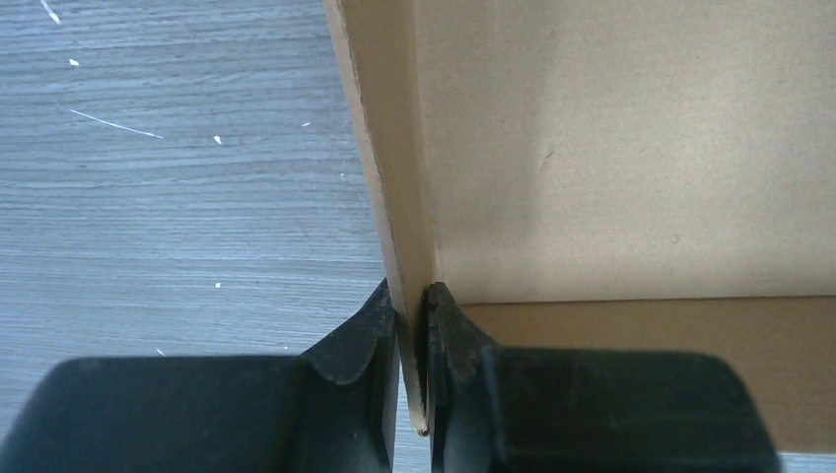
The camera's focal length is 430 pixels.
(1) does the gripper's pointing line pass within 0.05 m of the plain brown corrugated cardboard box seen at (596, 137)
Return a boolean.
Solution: False
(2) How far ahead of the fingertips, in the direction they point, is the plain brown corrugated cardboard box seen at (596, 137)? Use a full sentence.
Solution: The axial distance from the jaws to the plain brown corrugated cardboard box seen at (596, 137) is 1.3 in.
